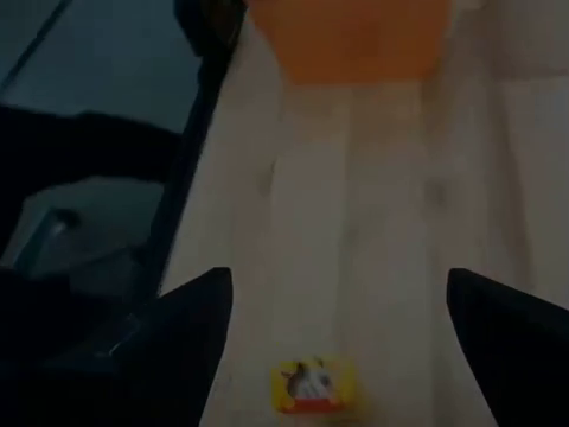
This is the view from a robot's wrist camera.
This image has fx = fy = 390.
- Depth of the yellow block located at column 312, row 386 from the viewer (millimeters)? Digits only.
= 112
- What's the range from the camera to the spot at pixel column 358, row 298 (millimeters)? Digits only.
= 198
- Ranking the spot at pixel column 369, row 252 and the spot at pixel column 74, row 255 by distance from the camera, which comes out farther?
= spot at pixel column 74, row 255
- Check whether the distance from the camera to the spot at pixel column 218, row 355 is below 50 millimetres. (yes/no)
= No.
